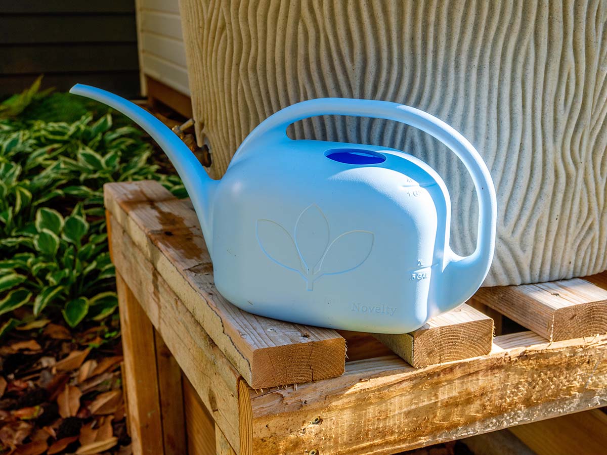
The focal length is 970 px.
[request] The watering can spout at pixel [172, 150] is how far from the camera?
[A] 0.61 metres [B] 1.08 metres
[reply] [B] 1.08 metres
[request] Work out which of the surface at [570, 220] and the watering can at pixel [334, 221] is closer to the camera.
[A] the watering can at pixel [334, 221] [B] the surface at [570, 220]
[reply] [A] the watering can at pixel [334, 221]
[request] If I'm looking through this camera, how far away is the leaf logo embossed at pixel [313, 246]?
[A] 0.91 metres [B] 4.39 metres [C] 2.00 metres [D] 9.65 metres
[reply] [A] 0.91 metres
[request] Tell me if the watering can side handle at pixel [434, 127] is nearer to the camera than 0.38 metres.
[A] Yes [B] No
[reply] [B] No
[request] depth from camera for the wooden plank at pixel [204, 301]
[A] 1.02 metres [B] 0.46 metres [C] 1.53 metres [D] 0.68 metres
[reply] [A] 1.02 metres
[request] Depth estimate for the surface at [367, 205], please.
[A] 1.63 metres [B] 2.98 metres [C] 0.90 metres [D] 0.49 metres
[reply] [C] 0.90 metres
[request] Does the surface at [202, 285] fall at a range of less than 2 metres from the camera?
[A] No [B] Yes
[reply] [B] Yes
